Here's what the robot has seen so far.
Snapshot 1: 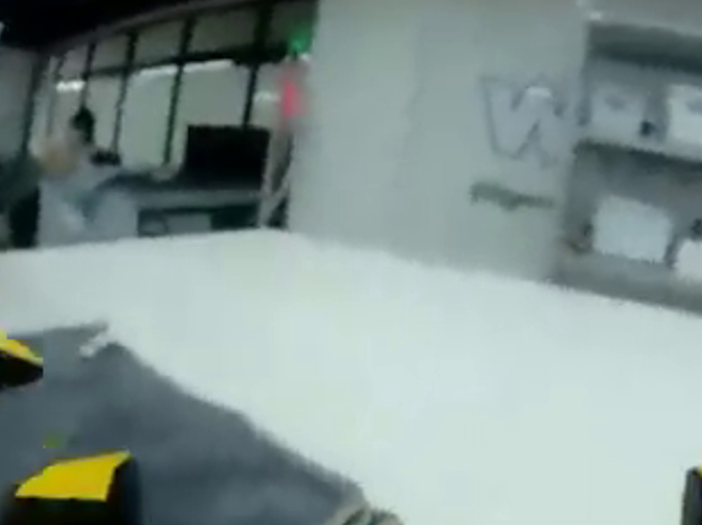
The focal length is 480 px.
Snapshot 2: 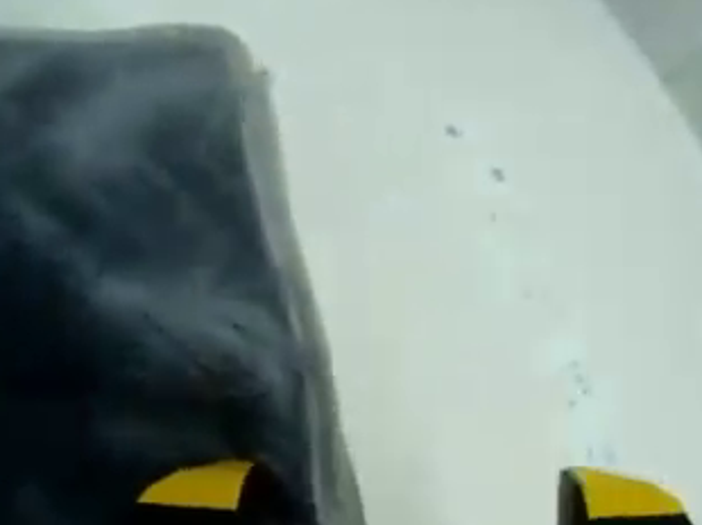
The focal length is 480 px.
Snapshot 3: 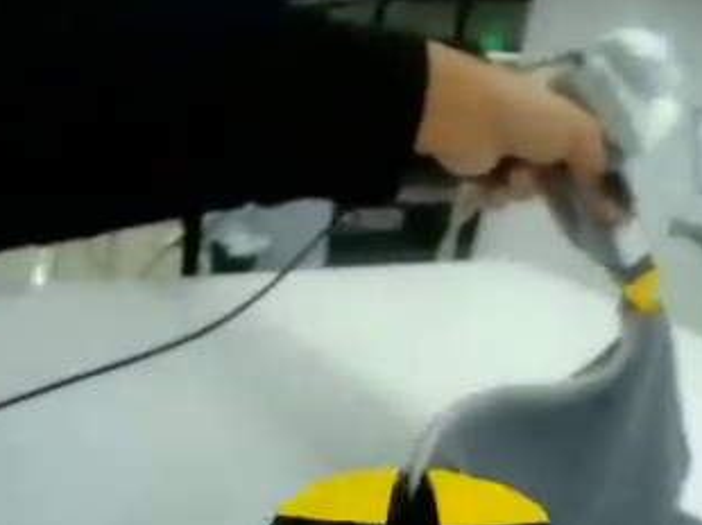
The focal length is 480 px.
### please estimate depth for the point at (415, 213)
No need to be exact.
around 2.84 meters

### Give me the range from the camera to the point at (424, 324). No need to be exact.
around 0.67 meters

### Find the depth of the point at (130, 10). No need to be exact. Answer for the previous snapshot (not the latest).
around 0.19 meters

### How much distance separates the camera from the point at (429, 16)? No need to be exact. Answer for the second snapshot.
around 0.31 meters

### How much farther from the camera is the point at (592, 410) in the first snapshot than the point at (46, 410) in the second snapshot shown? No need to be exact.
0.30 meters

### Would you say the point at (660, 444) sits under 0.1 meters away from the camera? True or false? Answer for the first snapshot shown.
false

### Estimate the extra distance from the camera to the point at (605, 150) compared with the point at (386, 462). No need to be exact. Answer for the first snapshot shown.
around 2.02 meters

